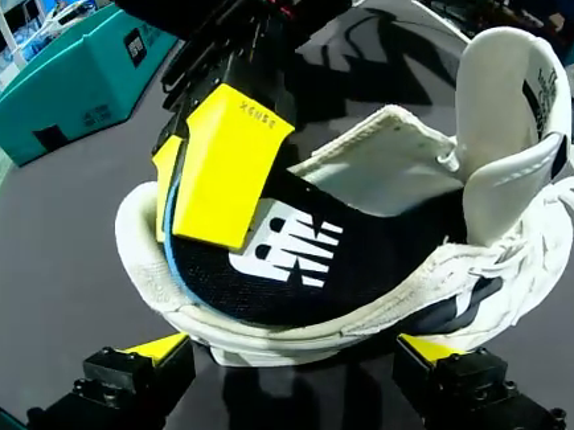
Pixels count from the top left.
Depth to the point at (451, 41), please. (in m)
roughly 0.413 metres
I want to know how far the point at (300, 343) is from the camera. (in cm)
roughly 9.5 centimetres
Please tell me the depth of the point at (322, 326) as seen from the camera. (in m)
roughly 0.093 metres
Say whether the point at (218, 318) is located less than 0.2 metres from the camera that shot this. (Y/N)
Y
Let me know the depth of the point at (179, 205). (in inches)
roughly 2.8 inches
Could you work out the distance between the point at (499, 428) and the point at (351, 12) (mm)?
roughly 682 millimetres
